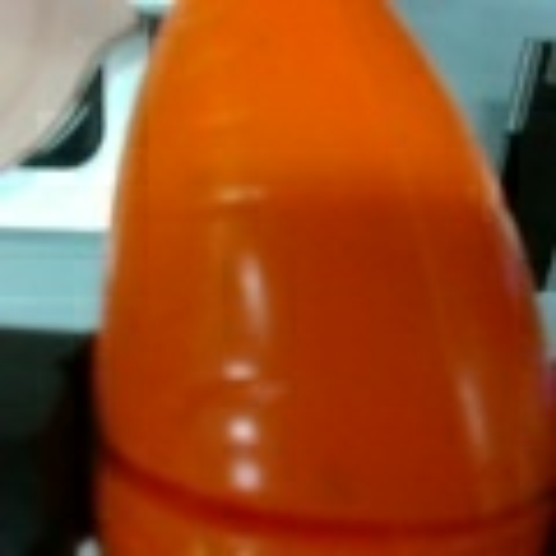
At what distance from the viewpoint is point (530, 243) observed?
0.775 feet

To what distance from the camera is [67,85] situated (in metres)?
0.212

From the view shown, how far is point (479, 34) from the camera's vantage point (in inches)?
10.14

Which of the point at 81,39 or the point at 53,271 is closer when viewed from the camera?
the point at 81,39

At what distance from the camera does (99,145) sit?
0.229 meters

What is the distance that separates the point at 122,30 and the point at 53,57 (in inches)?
0.96

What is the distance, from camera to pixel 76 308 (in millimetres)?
267

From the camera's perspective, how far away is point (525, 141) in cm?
22.2

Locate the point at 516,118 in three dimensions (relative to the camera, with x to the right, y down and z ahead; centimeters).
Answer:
(6.7, -5.7, 22.0)

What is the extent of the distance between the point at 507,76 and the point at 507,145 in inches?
2.08

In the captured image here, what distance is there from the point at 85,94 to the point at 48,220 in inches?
1.70

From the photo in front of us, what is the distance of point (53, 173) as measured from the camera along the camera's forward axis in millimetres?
231

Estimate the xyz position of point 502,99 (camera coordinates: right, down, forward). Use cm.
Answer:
(7.5, -7.5, 26.4)

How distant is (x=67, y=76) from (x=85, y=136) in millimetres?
23

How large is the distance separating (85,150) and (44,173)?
0.052 ft

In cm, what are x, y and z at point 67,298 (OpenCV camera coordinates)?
(-8.8, 0.0, 26.6)

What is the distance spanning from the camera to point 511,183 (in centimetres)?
22.8

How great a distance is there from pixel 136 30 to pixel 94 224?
0.208 feet

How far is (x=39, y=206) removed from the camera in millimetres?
234
